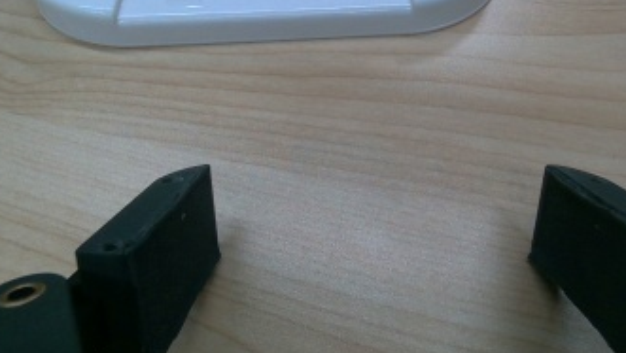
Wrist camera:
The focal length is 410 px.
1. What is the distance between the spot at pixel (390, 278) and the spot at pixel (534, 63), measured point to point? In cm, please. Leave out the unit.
9
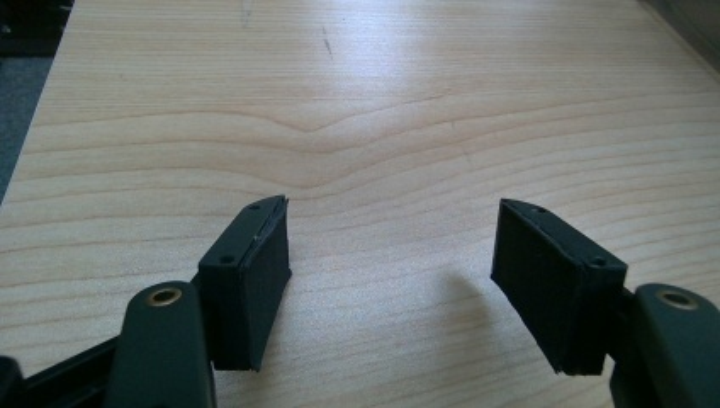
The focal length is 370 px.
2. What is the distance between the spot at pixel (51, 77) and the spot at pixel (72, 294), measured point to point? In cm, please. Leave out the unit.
9
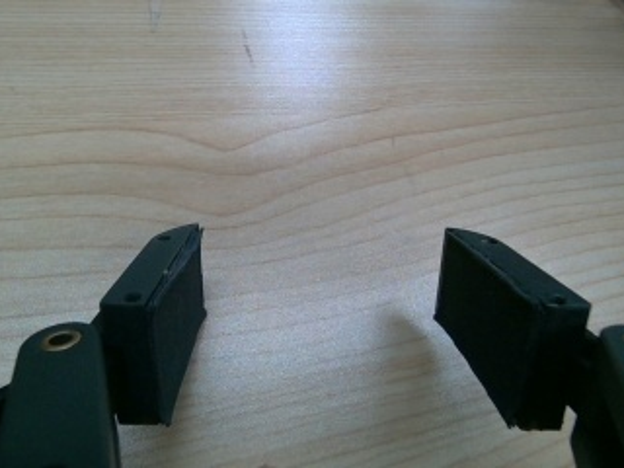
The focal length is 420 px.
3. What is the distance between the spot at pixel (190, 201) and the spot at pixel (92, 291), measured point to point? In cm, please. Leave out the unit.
4
